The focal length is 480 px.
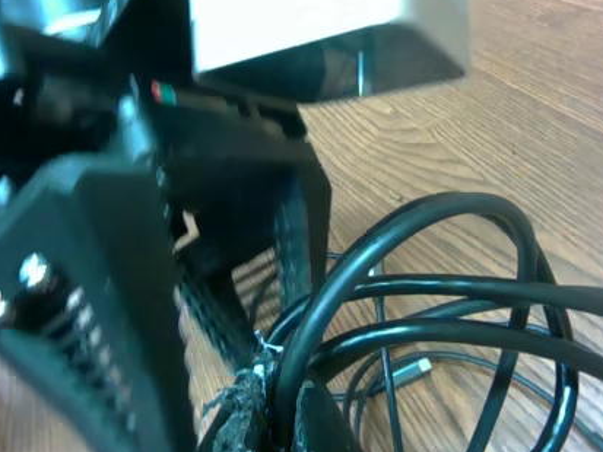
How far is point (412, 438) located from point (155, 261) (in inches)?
9.85

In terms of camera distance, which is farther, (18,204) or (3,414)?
(3,414)

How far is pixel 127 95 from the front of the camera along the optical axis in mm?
103

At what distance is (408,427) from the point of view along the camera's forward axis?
292 millimetres

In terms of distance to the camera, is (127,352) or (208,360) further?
(208,360)

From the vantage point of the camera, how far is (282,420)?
80mm

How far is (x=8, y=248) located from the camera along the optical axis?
0.291 feet

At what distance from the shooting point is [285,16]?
0.08 m

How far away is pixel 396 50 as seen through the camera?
84mm

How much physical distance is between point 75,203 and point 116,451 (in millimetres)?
53

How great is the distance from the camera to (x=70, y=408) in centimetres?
9.7

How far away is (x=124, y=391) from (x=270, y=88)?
2.71 inches

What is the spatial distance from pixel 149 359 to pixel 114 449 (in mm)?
25

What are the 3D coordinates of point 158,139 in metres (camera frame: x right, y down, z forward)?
(-0.031, -0.019, 0.100)

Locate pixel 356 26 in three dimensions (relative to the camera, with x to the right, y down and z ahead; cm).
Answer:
(0.9, -3.2, 7.4)

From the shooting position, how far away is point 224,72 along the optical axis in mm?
91

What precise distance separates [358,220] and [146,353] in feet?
1.08

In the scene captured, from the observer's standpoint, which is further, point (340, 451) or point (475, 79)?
point (475, 79)

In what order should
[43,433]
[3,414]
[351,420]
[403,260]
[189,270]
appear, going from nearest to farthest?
[189,270] < [351,420] < [403,260] < [43,433] < [3,414]

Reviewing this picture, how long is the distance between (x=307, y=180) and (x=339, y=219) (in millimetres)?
272

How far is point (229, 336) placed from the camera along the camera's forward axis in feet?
0.49

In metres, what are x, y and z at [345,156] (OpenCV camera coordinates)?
(0.042, -0.067, 0.459)

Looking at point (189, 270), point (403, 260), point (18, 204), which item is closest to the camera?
point (18, 204)
